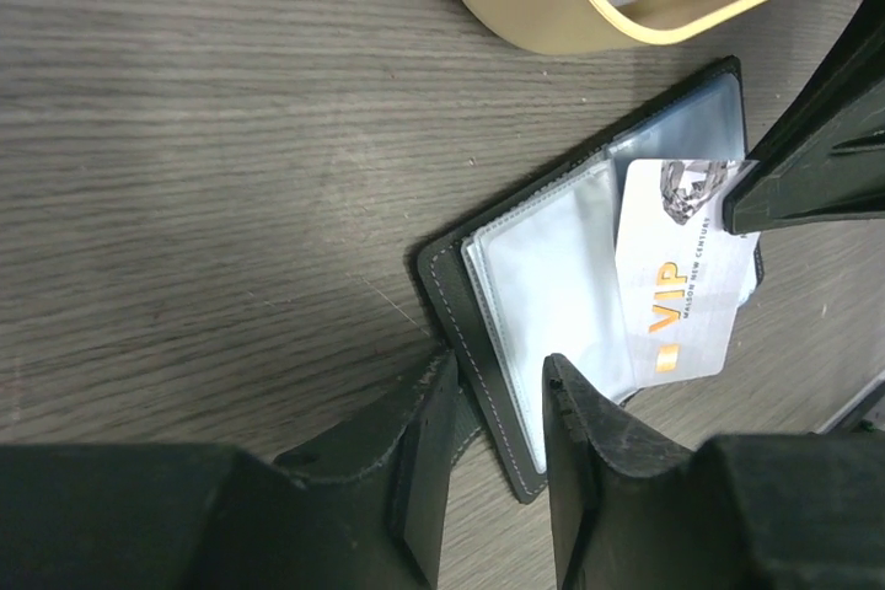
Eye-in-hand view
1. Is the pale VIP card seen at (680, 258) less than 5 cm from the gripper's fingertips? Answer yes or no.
no
